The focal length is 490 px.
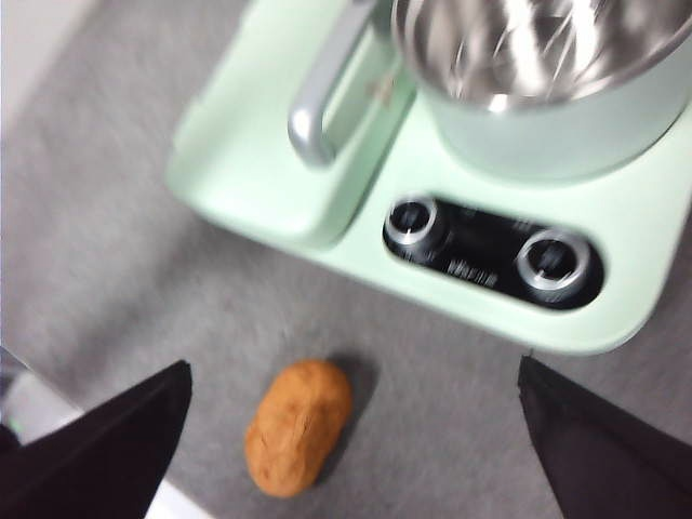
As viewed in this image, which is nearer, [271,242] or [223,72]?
[271,242]

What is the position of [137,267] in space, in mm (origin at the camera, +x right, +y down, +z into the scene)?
(-216, 10, 487)

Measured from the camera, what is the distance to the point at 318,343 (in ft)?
1.234

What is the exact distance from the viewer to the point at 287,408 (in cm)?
32.0

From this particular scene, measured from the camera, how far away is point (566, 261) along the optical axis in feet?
0.831

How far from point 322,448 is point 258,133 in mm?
226

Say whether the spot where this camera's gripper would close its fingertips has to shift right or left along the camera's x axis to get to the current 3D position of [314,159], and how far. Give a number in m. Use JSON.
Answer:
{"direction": "left", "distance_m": 0.027}

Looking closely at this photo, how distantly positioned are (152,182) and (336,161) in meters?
0.289

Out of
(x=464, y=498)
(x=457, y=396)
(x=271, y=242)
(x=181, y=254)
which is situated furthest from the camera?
(x=181, y=254)

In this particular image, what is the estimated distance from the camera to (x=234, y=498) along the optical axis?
0.362 meters

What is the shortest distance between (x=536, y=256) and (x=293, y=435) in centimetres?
18.6

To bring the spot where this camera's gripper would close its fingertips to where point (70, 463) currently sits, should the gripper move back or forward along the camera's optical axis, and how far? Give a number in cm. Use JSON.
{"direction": "back", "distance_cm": 4.5}

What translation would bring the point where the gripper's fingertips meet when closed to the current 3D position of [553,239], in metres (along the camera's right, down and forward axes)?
(0.104, -0.039, 0.136)

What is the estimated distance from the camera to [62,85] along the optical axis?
0.677 meters

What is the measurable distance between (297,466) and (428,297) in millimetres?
136

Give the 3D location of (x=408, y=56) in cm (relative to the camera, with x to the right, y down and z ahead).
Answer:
(2.8, -10.6, 25.8)

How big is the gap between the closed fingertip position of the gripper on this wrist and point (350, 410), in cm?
23.3

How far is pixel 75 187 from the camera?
577 millimetres

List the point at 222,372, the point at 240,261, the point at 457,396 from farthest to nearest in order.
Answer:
the point at 240,261 → the point at 222,372 → the point at 457,396

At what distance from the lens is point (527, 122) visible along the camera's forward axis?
23.5 cm

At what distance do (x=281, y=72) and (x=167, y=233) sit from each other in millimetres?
210

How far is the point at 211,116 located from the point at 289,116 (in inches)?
4.52

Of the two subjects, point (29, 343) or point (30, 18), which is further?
point (30, 18)

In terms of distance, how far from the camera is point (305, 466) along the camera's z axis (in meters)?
0.313

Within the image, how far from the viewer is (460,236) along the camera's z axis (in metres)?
0.298

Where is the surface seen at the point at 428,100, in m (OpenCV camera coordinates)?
(0.040, -0.086, 0.266)
